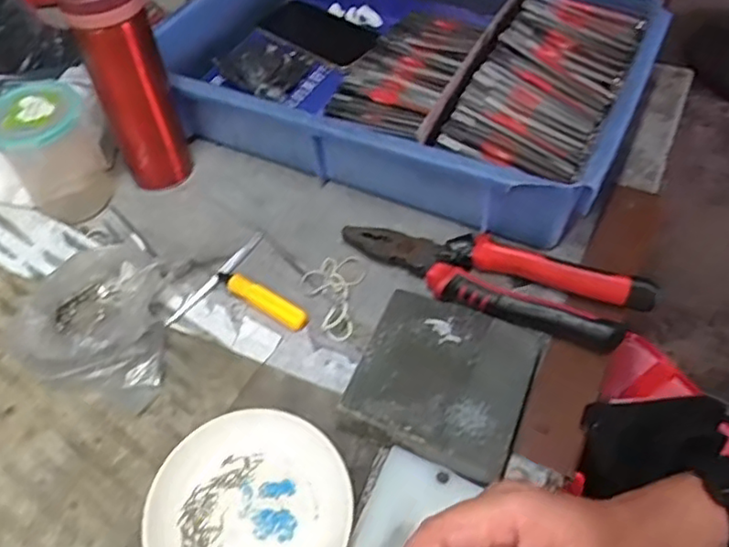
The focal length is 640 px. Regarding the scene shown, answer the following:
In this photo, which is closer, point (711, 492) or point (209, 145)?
point (711, 492)

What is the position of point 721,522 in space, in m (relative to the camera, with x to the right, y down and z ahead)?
(0.157, 0.110, 0.299)

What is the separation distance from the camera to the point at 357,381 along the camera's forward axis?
410 millimetres

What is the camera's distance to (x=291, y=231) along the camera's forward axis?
536 mm

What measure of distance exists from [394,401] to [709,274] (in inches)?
42.35

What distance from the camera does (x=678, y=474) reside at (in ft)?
1.055

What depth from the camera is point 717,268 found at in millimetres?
1271

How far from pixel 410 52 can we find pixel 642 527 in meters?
0.487

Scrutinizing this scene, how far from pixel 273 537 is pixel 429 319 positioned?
0.552 feet

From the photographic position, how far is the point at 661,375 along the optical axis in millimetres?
906

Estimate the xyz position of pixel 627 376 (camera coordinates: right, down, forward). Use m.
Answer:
(0.378, 0.147, 0.956)

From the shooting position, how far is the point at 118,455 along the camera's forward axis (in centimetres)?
41.6

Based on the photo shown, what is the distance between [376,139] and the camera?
1.576 feet

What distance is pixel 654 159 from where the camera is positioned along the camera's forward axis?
567 millimetres

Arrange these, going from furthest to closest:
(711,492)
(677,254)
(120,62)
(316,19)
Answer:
(677,254) > (316,19) > (120,62) > (711,492)

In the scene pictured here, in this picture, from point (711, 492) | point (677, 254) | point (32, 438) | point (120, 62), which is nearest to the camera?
point (711, 492)

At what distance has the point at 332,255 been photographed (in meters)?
0.518

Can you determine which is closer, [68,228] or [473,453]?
[473,453]

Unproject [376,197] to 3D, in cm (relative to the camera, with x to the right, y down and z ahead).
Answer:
(1.0, -6.6, 54.6)

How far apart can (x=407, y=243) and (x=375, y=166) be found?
0.069 meters

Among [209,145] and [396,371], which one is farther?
[209,145]

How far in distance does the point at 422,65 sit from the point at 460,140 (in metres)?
0.162

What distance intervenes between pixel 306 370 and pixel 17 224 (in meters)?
0.303
